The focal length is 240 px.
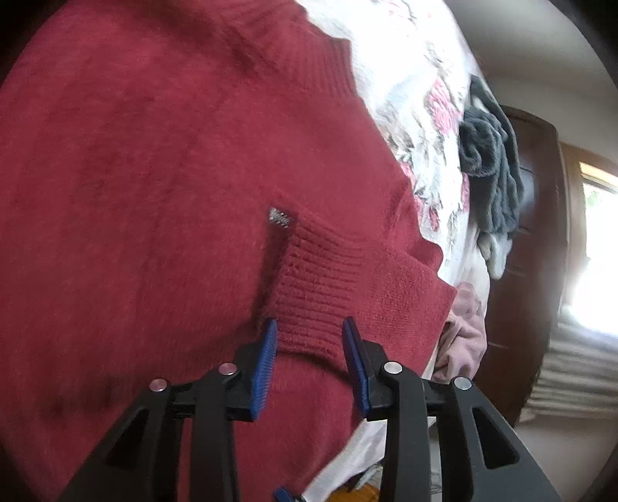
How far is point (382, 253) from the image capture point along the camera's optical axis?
17.4cm

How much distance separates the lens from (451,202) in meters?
0.333

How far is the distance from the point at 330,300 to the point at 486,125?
0.531 meters

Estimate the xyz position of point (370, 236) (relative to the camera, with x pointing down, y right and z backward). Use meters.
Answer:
(-0.019, 0.043, -0.161)

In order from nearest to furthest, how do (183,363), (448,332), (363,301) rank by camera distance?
(183,363)
(363,301)
(448,332)

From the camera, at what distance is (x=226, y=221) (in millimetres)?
91

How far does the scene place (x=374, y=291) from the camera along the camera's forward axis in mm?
174

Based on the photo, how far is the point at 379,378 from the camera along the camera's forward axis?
0.074 m

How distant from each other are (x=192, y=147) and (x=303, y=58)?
8.8 centimetres

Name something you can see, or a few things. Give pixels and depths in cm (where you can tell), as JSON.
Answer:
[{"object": "small metal tag", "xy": [280, 217], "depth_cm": 10.9}, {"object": "red knit sweater", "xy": [155, 193]}, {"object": "dark wooden door", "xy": [540, 231]}, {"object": "pink garment", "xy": [462, 331], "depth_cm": 53.3}]

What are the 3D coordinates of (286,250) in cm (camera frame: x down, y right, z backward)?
(-0.6, -1.1, -11.4)

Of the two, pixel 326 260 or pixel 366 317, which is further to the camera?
pixel 366 317

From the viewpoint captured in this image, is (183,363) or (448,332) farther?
(448,332)

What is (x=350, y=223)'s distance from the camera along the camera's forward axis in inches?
5.72

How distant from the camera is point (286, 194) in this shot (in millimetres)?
110

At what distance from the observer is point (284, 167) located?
107 millimetres

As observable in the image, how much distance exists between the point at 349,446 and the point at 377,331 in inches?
7.88

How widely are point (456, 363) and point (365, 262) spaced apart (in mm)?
576
